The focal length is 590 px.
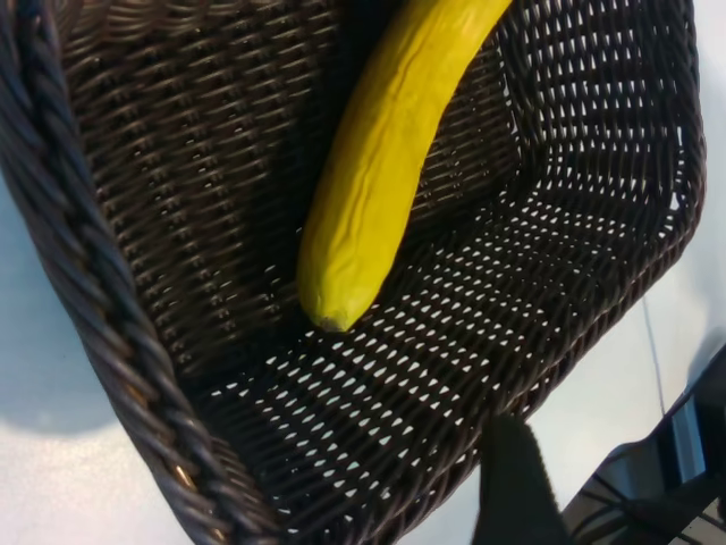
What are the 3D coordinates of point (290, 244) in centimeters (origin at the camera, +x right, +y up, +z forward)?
(-2.4, 0.4, 17.6)

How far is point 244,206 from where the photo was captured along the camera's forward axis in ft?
0.544

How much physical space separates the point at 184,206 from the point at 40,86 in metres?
0.068

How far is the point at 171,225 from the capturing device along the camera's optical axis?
152mm

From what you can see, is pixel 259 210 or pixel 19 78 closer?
pixel 19 78

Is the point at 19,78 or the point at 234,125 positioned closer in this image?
the point at 19,78

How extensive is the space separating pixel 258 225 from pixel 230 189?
0.013 m

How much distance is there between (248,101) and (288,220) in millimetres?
36

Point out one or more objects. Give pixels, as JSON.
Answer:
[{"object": "banana", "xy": [380, 170]}]

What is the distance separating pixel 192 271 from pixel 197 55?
0.056 metres

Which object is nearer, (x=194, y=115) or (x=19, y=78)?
(x=19, y=78)

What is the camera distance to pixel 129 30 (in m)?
0.139

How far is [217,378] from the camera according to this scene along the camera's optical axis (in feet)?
0.548

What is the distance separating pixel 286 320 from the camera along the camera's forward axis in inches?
7.04

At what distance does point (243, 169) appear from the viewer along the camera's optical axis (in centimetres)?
16.4

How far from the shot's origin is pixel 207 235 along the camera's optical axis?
0.521 ft

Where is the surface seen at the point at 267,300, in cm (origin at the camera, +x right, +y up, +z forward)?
(-3.0, -1.3, 17.4)

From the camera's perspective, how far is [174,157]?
0.151 meters
